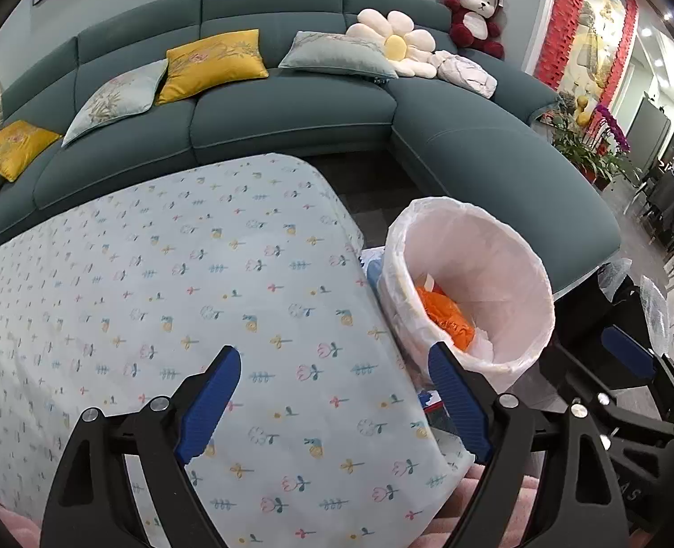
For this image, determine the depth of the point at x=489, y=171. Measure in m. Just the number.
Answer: 0.577
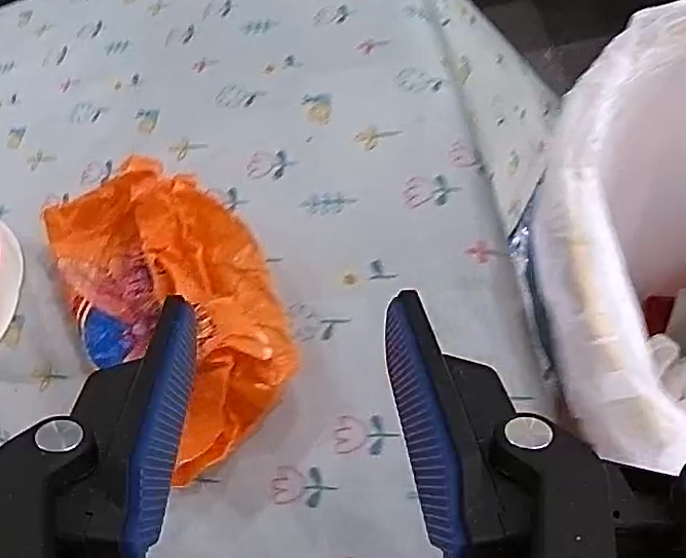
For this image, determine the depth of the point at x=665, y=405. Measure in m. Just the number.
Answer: 0.188
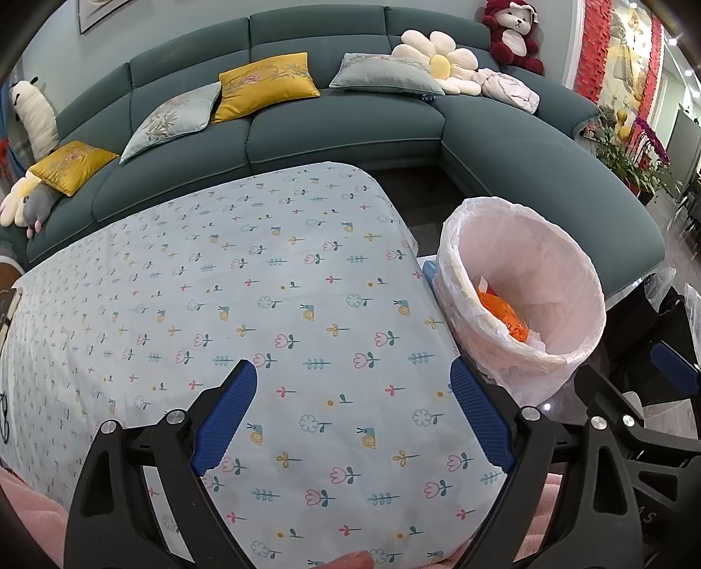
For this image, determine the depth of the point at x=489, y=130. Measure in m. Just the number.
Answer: 0.692
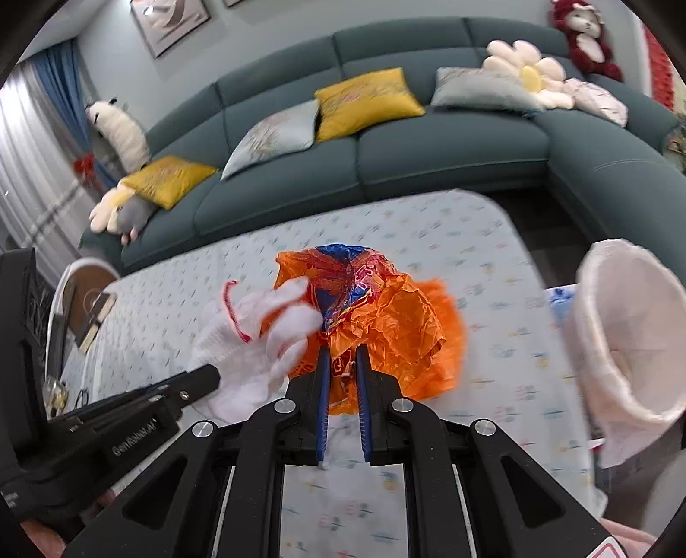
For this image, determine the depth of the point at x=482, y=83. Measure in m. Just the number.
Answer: 0.694
